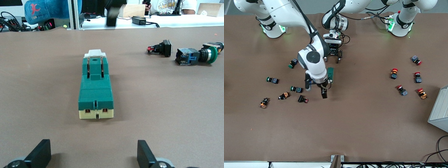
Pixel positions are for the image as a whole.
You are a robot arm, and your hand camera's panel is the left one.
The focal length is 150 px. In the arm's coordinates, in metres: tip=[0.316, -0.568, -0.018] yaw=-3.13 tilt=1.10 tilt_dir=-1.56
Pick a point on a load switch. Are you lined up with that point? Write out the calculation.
Load switch: pixel (95, 91)
Spot straight below the gripper: (93, 149)
Offset right in the picture: about 0.002 m
Offset up in the picture: about 0.058 m
Picture right, in the arm's axes = (cos(yaw), sin(yaw)) = (cos(-3.13), sin(-3.13)) = (-1.000, -0.012)
Picture up, in the arm's axes = (-sin(yaw), cos(yaw)) = (0.012, -1.000)
Move = offset right * picture right + offset up * picture up = 0.002 * (-1.000, -0.012) + 0.058 * (0.012, -1.000) = (-0.001, -0.058) m
New position = tip + move = (0.316, -0.568) + (-0.001, -0.058) = (0.315, -0.626) m
Distance to move = sqrt((-0.001)^2 + (-0.058)^2) = 0.058 m
Lined up (within 0.02 m)? 0.058 >= 0.02, so no
